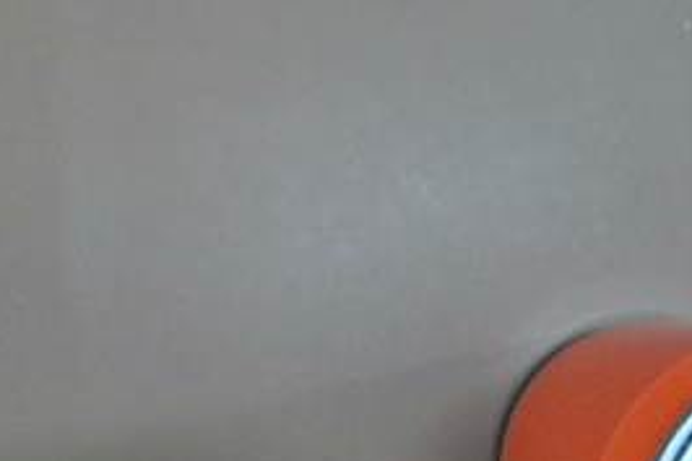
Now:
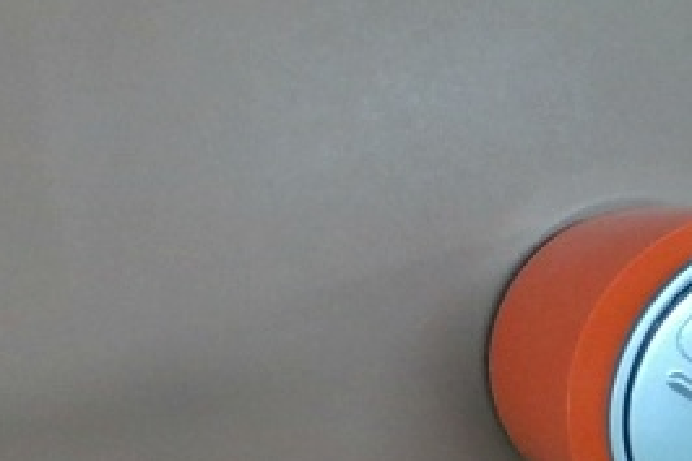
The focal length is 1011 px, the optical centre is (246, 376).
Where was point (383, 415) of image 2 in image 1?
out of view
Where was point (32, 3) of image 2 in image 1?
[63, 89]
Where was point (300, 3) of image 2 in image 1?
[328, 104]
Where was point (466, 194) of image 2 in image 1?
[483, 298]
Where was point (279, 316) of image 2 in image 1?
[292, 410]
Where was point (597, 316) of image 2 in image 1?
[624, 431]
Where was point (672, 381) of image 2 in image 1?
out of view
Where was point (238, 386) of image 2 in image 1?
out of view
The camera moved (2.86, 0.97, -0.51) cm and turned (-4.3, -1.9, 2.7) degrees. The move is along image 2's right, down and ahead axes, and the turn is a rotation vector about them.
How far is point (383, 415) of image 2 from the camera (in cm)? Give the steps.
Match in image 1: out of view, so can't triangulate
Estimated depth: about 64.0 cm
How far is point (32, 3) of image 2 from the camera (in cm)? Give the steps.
Match in image 1: (63, 89)
Lens distortion: small
Without the rotation = (63, 89) rotated by (4.3, 1.9, -2.7) degrees = (78, 15)
Shift in x = 78 - 32 = 46 px
Pixels from centre = 78 - 246 = -168 px
Depth = (focal length * move right - pixels from centre * move ahead) / shift = (1011 * 2.86 - (-168) * (-0.51)) / 46 = (2891.46 - 85.68) / 46 = 2805.78 / 46 = 61.0 cm
